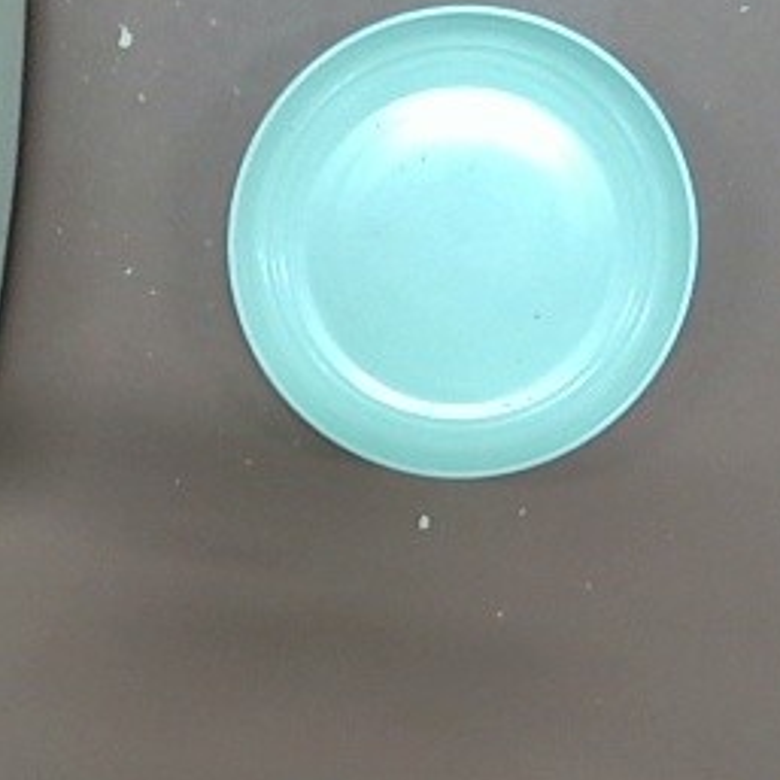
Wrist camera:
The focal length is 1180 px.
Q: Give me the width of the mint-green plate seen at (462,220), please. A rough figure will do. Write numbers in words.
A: twenty centimetres
